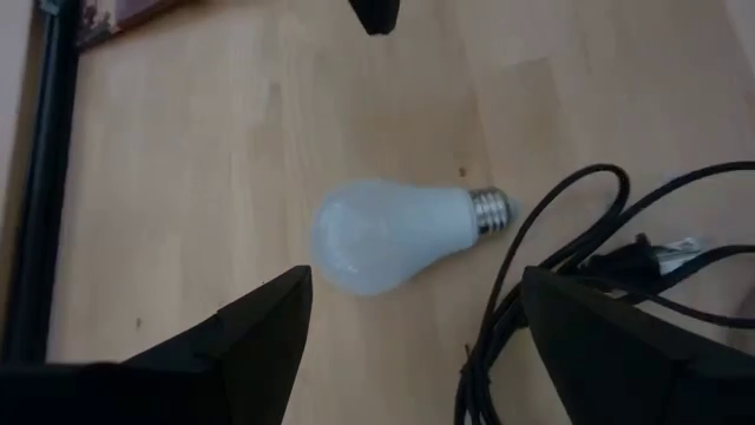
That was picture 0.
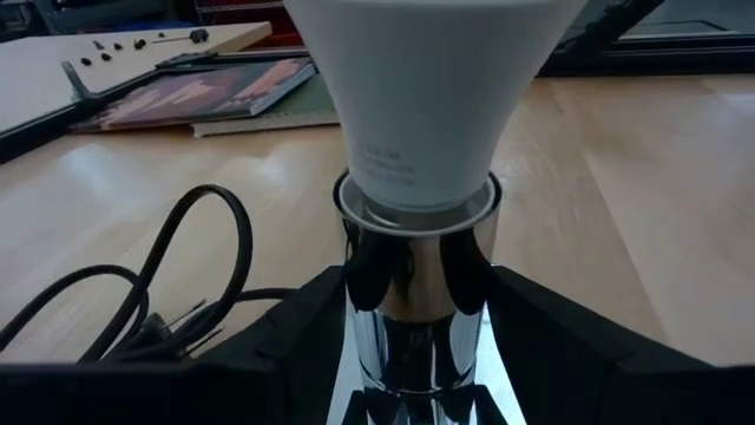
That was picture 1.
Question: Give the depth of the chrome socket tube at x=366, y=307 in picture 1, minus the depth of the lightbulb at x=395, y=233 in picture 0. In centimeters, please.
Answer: -9.8 centimetres

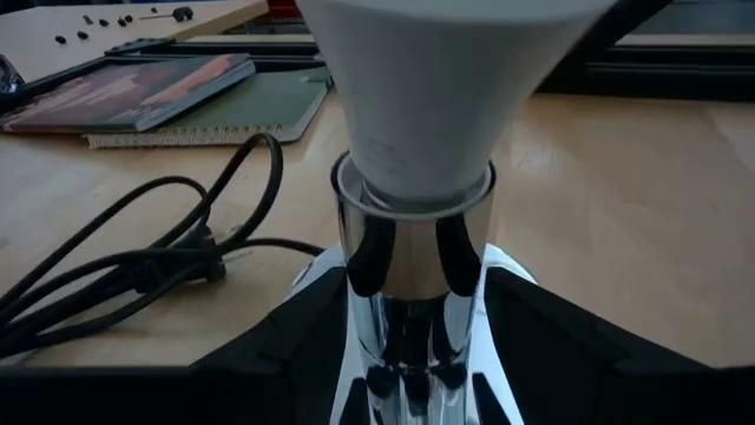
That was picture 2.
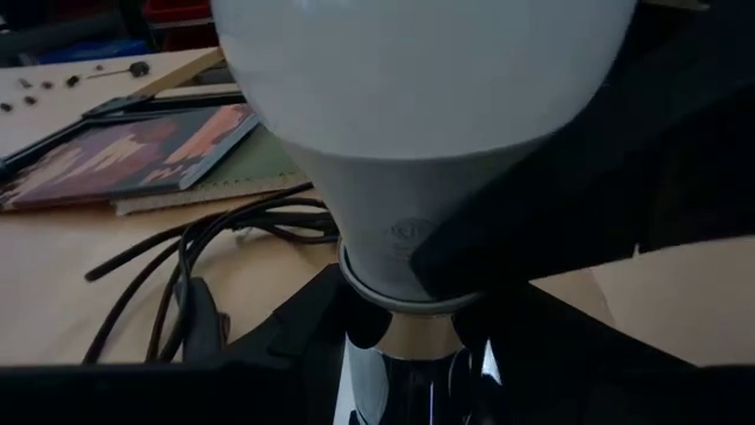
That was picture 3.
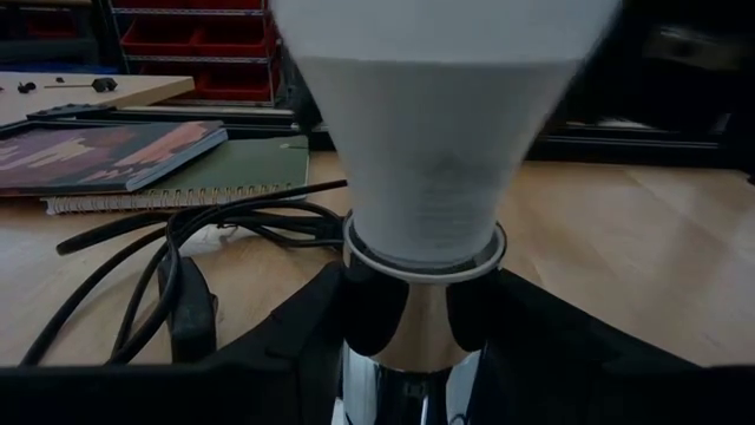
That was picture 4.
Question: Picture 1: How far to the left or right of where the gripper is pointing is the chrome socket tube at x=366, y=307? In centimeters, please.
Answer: left 1.4 centimetres

